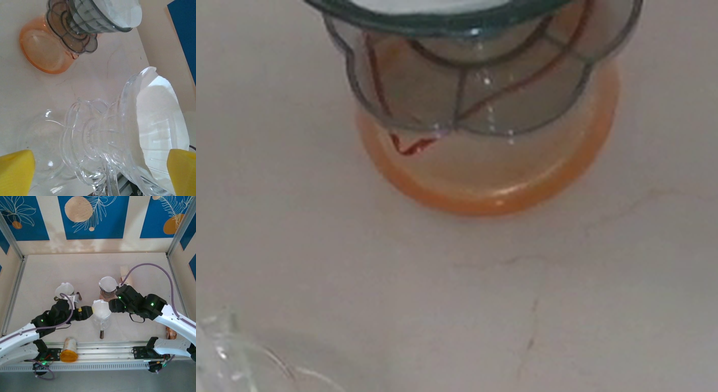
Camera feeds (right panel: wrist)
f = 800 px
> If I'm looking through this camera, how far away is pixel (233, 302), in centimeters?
33 cm
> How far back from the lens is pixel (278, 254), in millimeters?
334 mm
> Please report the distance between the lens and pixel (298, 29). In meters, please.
0.36 m
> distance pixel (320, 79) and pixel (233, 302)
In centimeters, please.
10 cm
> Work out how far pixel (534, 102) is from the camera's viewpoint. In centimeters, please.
25 cm
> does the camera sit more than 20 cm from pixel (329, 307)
Yep
